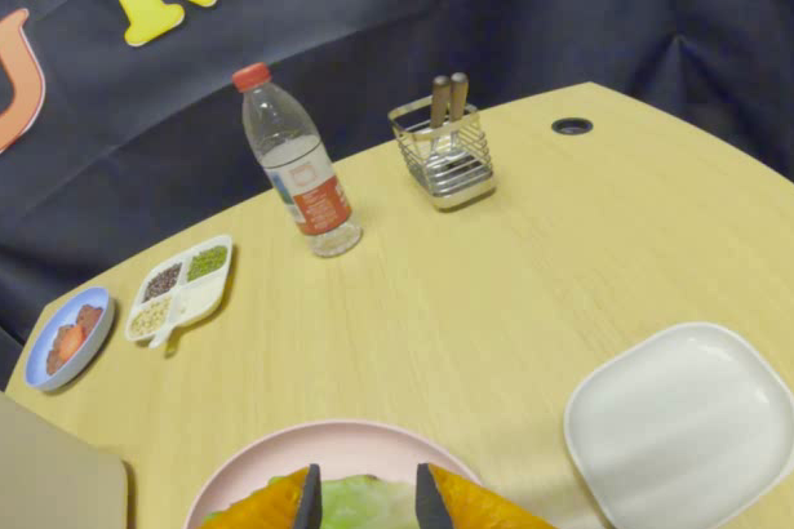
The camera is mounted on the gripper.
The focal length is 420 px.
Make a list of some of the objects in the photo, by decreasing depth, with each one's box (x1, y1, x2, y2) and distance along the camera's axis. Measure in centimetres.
1. white divided dish: [124, 235, 234, 348], 44.3 cm
2. metal wire basket: [389, 95, 496, 210], 40.4 cm
3. clear plastic bottle: [232, 63, 363, 257], 33.6 cm

